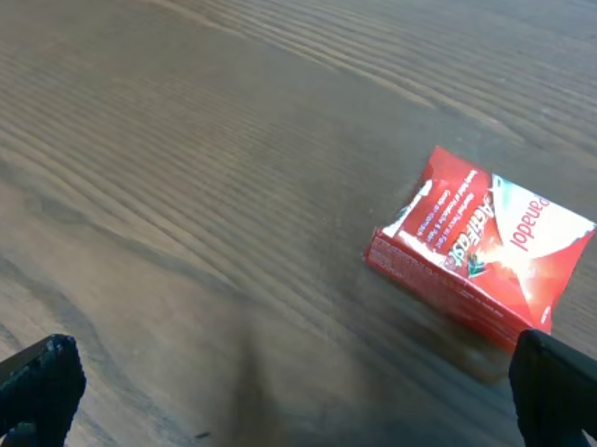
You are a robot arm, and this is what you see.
* **axial distance tip to the red box at [480, 246]:** 101 mm
* **the red box at [480, 246] left/right of gripper:** right
